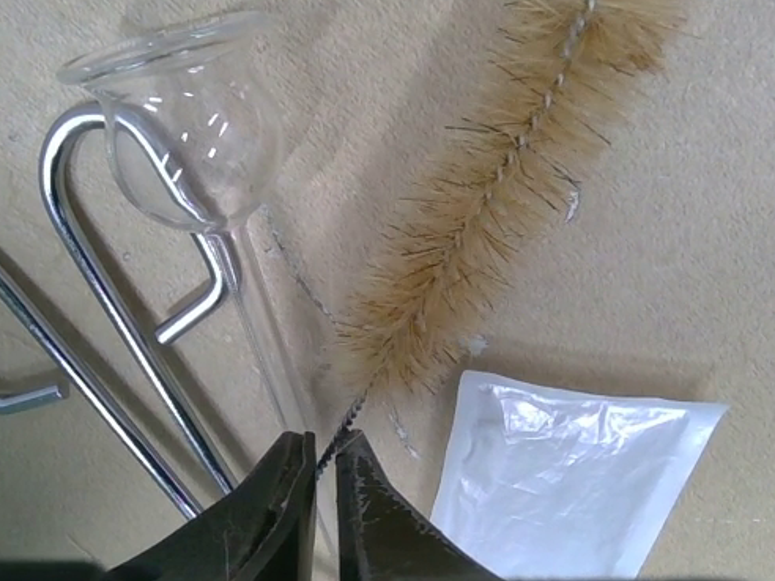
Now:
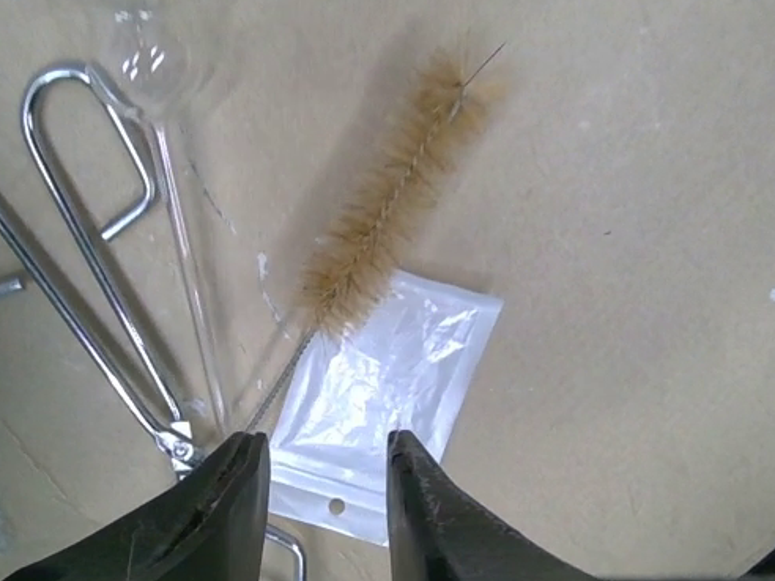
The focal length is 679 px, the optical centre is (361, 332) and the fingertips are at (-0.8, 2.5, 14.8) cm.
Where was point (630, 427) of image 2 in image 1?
out of view
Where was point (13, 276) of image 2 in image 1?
[50, 381]
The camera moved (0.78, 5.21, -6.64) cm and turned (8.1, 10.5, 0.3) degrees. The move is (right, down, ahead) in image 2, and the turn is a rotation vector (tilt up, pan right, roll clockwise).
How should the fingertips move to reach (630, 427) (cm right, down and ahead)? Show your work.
In image 1: out of view, so can't triangulate
Depth by eye ≈ 25.7 cm
Right of the camera = (x - centre x) * depth / focal length = (630 - 361) * 25.7 / 679 = 10.2 cm
Down from the camera = (y - centre y) * depth / focal length = (427 - 332) * 25.7 / 679 = 3.6 cm
From the fingertips = (right, down, depth) - fingertips = (10.2, 3.6, 25.7) - (-0.8, 2.5, 14.8) = (11.0, 1.1, 10.9) cm
Between the fingers? no
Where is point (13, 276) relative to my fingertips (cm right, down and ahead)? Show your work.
In image 1: (50, 381)
Lens distortion: small
Without the rotation = (50, 381) rotated by (-8.1, -10.5, -0.3) degrees = (-125, 493)
Disparity in y = 493 - 276 = 217 px
Pixels from centre = 493 - 332 = 161 px
Depth = (focal length * move down - pixels from centre * move ahead) / disparity = (679 * 5.21 - 161 * (-6.64)) / 217 = (3537.59 - (-1069.04)) / 217 = 4606.63 / 217 = 21.2 cm
Right of the camera = (x - centre x) * depth / focal length = (13 - 361) * 21.2 / 679 = -10.9 cm
Down from the camera = (y - centre y) * depth / focal length = (276 - 332) * 21.2 / 679 = -1.7 cm
From the fingertips = (right, down, depth) - fingertips = (-10.9, -1.7, 21.2) - (-0.8, 2.5, 14.8) = (-10.1, -4.2, 6.4) cm
Between the fingers? no
